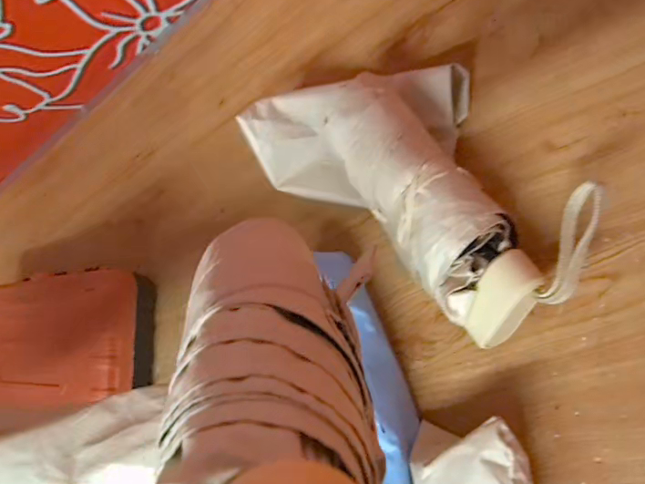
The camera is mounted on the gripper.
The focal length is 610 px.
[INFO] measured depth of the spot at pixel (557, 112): 36.7 cm
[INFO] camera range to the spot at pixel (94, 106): 71.5 cm
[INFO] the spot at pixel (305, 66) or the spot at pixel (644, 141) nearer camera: the spot at pixel (644, 141)
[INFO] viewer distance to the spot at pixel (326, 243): 45.4 cm
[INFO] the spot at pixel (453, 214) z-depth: 34.4 cm
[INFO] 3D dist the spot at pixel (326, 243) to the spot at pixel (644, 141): 21.0 cm
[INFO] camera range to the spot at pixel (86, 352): 53.5 cm
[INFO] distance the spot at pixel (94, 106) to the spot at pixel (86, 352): 30.5 cm
